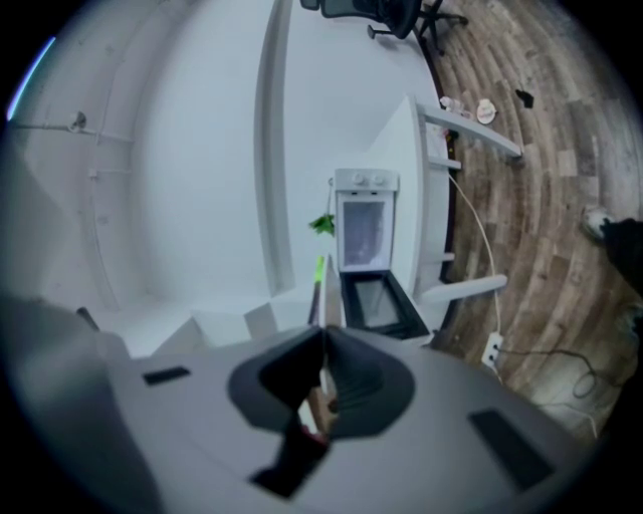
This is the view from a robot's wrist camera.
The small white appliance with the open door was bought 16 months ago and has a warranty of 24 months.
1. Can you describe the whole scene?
A gripper with dark fingers points toward a small white appliance with two knobs and its door hanging open. The appliance stands in a mostly white area with a bright green item beside it. To the right there is a brown floor with a white cable and a power strip, and part of a black office chair shows at the top.
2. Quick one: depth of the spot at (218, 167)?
0.845 meters
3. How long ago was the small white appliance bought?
16 months ago
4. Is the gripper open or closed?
The gripper looks closed or nearly closed, with its dark fingertips together.
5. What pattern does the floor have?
Wood planks
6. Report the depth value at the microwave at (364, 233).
0.731 meters
